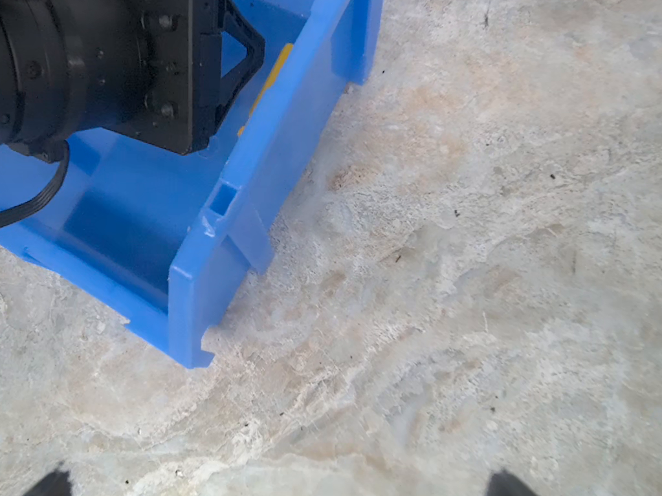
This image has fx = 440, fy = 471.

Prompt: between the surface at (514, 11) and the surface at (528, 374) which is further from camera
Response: The surface at (514, 11)

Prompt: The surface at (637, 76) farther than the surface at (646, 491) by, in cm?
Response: ~5.3 centimeters

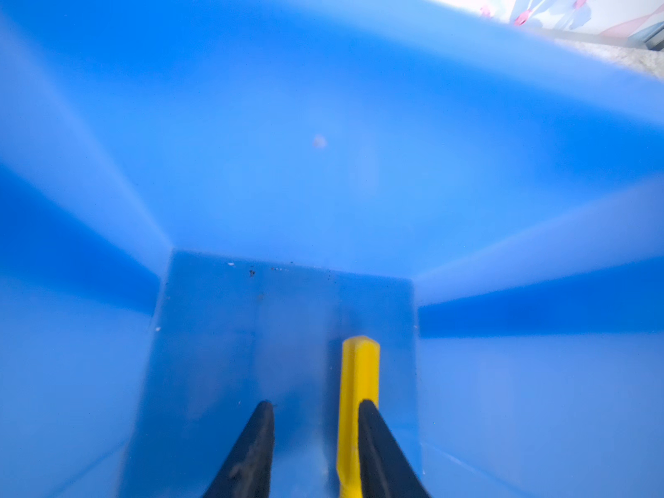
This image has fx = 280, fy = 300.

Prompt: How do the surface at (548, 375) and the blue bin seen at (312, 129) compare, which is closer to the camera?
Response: The blue bin seen at (312, 129)

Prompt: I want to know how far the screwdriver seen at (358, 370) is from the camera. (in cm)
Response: ~11.8 centimeters

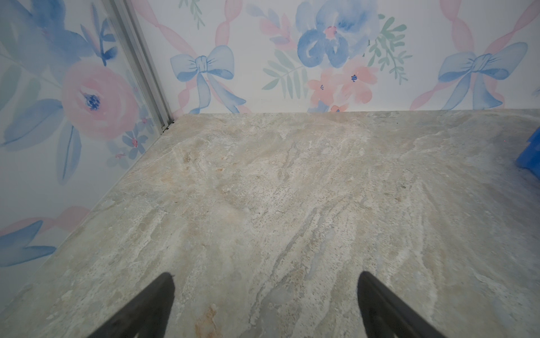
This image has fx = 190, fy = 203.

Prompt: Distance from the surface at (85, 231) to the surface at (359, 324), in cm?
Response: ~30.7 centimeters

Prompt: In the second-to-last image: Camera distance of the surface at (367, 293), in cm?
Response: ~14.7 centimeters

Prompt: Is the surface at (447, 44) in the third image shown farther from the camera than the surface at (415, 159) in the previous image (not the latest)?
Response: Yes

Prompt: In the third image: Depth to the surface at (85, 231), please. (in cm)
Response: ~22.9 centimeters

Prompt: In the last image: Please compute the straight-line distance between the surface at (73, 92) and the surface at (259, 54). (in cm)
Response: ~31.9 centimeters

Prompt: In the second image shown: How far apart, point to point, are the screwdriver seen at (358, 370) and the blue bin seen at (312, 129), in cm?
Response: ~9.5 centimeters

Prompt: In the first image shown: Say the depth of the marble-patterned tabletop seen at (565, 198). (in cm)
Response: ~27.9 centimeters

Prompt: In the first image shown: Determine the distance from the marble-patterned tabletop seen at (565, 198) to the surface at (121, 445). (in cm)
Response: ~29.9 centimeters

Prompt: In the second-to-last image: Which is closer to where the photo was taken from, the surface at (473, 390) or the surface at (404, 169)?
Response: The surface at (404, 169)

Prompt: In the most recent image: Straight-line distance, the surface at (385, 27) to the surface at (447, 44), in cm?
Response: ~12.8 centimeters

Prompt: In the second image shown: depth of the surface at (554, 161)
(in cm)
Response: ~6.5 centimeters

